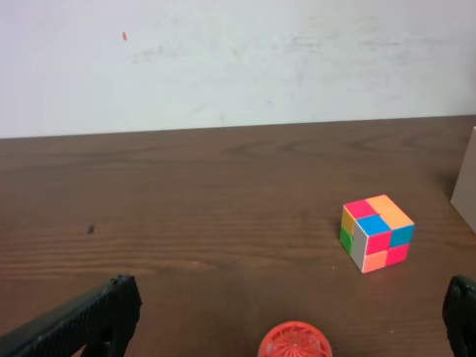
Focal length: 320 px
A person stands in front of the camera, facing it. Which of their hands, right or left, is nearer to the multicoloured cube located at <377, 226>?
left
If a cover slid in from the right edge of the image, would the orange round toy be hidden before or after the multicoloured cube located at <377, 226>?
after
